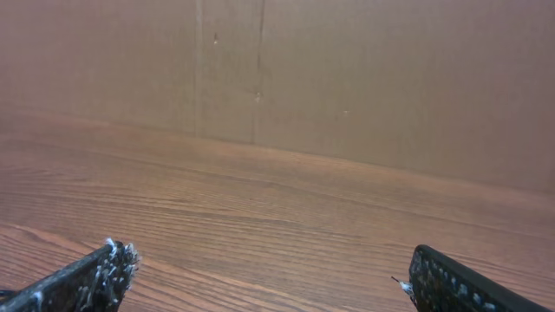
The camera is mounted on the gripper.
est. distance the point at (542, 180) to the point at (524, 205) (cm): 10.2
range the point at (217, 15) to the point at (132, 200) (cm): 39.6
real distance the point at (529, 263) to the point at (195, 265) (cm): 43.1
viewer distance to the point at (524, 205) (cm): 50.3
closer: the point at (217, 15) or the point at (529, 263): point at (529, 263)
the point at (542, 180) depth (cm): 55.2
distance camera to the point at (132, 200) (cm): 42.5
